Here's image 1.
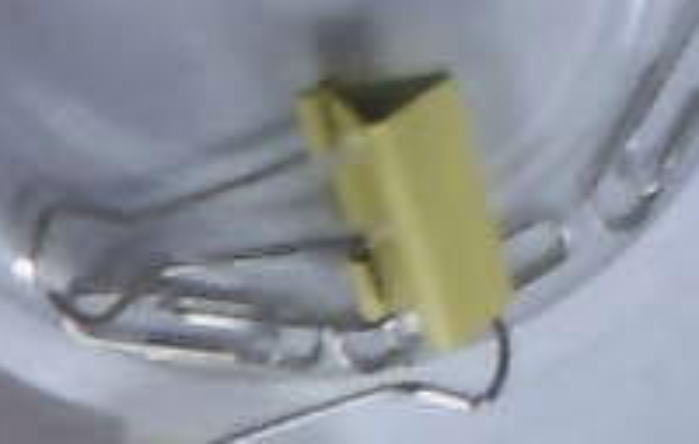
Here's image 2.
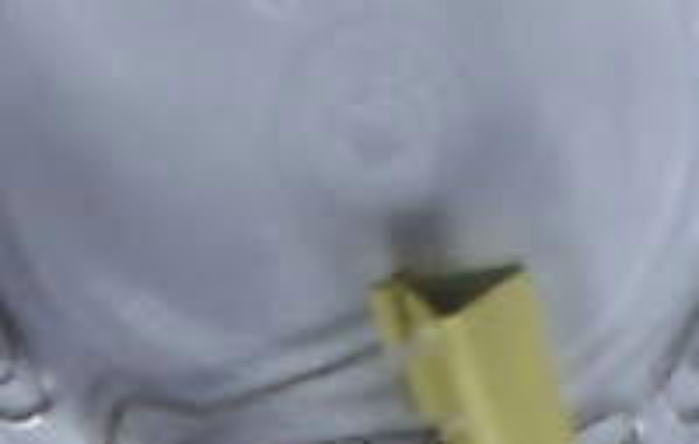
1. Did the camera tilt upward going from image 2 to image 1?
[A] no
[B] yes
A
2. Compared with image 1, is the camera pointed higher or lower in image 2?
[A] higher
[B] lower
A
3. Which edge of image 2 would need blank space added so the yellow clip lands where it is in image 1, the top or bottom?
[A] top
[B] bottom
B
